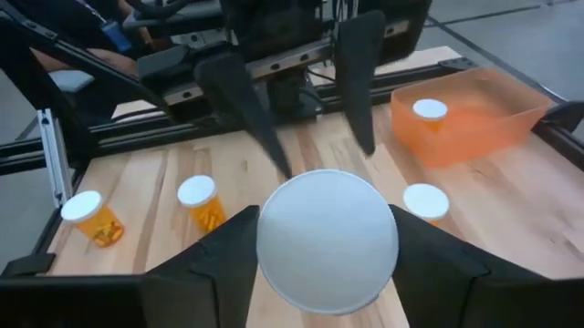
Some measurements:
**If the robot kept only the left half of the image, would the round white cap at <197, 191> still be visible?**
yes

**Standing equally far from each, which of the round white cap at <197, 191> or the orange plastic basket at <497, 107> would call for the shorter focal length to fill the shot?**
the orange plastic basket

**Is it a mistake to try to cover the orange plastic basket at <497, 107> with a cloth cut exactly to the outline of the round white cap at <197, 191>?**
yes

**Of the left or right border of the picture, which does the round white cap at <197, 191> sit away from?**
right

